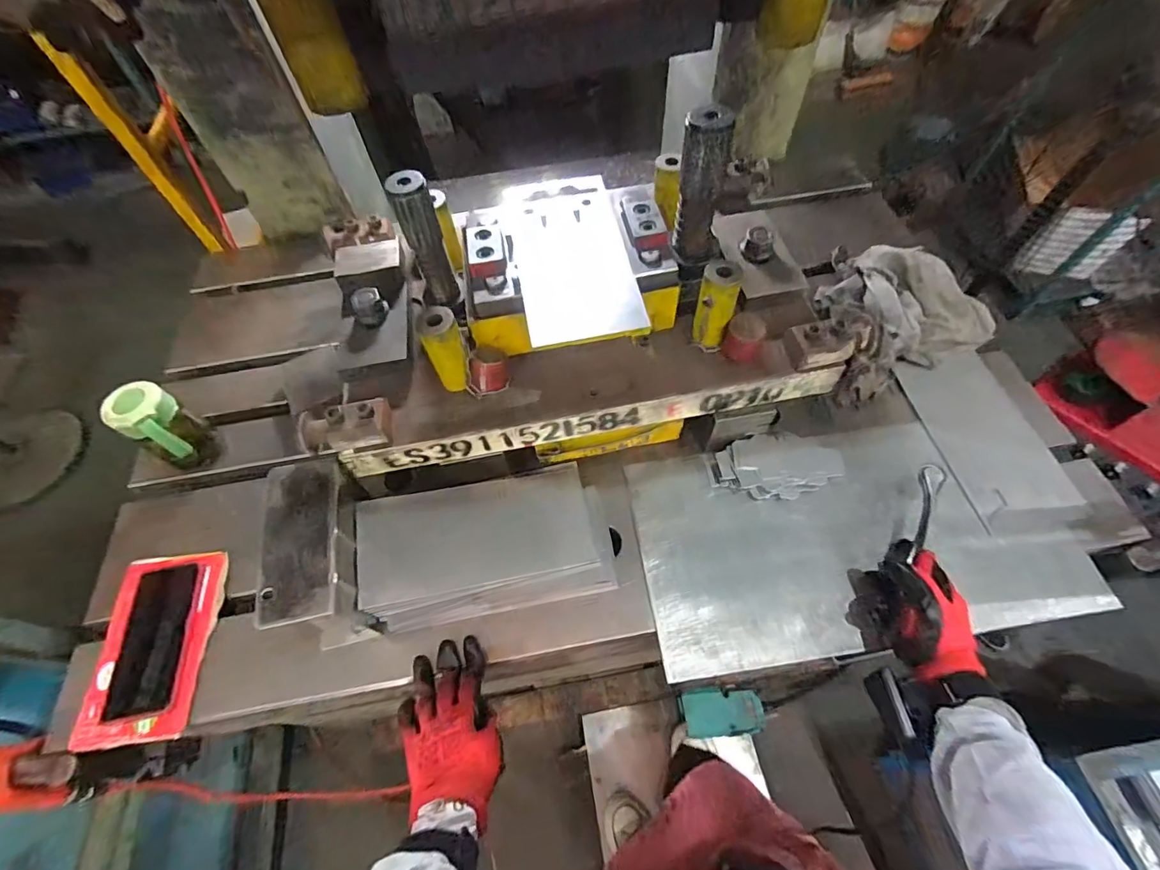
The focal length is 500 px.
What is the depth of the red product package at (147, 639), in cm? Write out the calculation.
Edge pixels: (225, 553), (70, 750)
True size ~ 28.4 cm
Size in the image = sqrt((225 - 70)**2 + (750 - 553)**2) = 251 px
Depth = focal length * true size / size in the image = 500 * 28.4 / 251 = 56.6 cm
